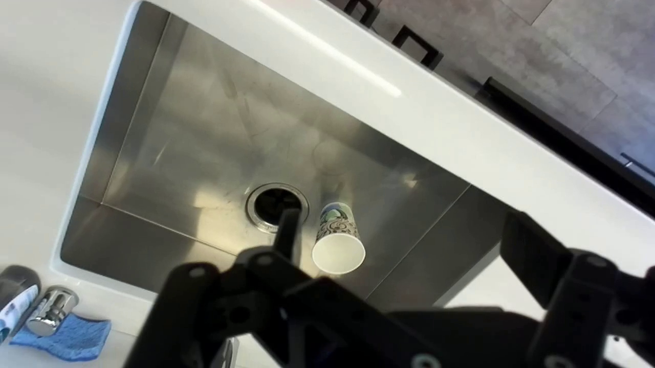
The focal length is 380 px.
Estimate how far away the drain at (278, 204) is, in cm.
73.4
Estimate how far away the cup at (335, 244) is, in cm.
68.7
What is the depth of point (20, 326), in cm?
54.3
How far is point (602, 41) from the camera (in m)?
1.08
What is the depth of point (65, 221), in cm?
50.4
